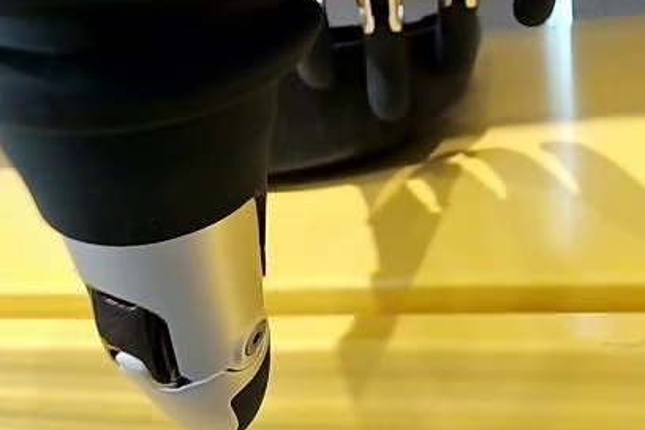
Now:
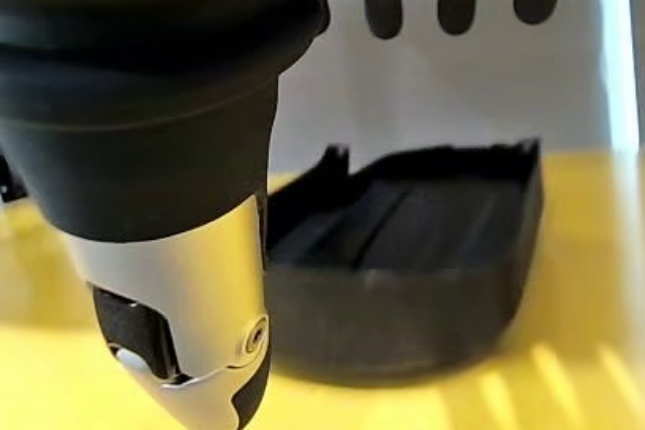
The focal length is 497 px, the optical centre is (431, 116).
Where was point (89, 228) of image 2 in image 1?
on the gripper
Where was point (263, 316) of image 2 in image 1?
on the gripper
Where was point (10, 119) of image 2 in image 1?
on the gripper
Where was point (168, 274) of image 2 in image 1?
on the gripper
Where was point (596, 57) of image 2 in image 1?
out of view
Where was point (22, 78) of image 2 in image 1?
on the gripper
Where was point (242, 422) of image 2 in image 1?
on the gripper
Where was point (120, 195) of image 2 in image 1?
on the gripper
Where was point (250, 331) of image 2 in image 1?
on the gripper
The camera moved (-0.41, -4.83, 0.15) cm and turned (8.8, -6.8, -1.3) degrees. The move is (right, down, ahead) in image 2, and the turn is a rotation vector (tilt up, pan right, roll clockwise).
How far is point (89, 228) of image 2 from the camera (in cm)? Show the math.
Match in image 1: it moves with the camera, so can't triangulate
Depth ≈ 6.6 cm
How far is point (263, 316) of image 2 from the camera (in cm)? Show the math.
Match in image 1: it moves with the camera, so can't triangulate
Depth ≈ 8.7 cm
